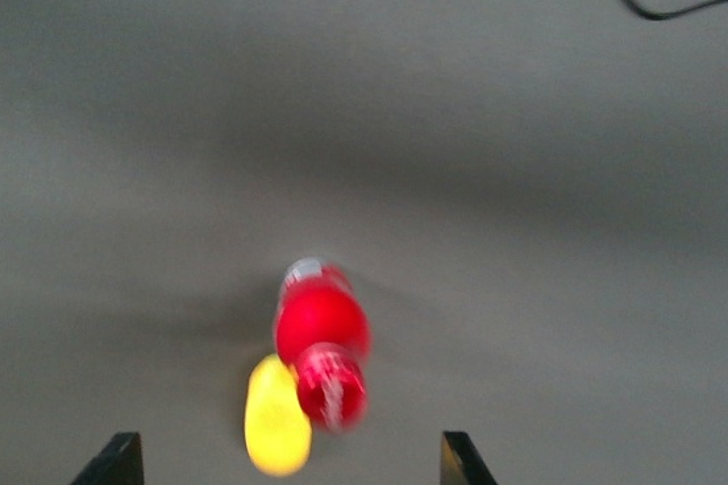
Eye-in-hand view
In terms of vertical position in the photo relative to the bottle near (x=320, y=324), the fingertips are further down.
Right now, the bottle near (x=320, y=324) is 8.8 centimeters from the gripper tips.
